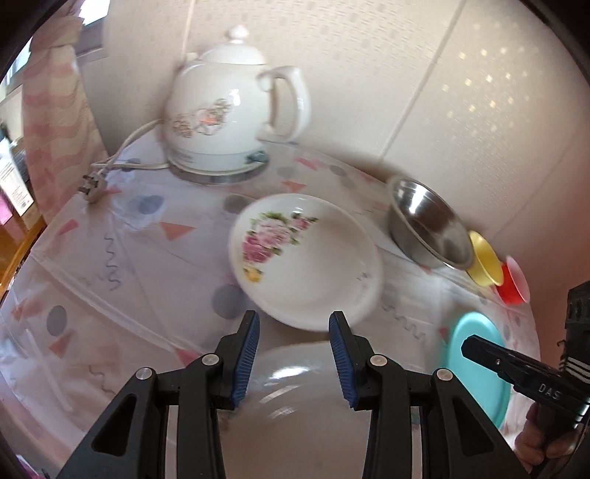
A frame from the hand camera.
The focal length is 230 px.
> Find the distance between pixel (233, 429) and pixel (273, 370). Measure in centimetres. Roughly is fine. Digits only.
6
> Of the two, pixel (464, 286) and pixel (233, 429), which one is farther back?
pixel (464, 286)
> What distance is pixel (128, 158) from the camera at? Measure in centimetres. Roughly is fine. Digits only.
25
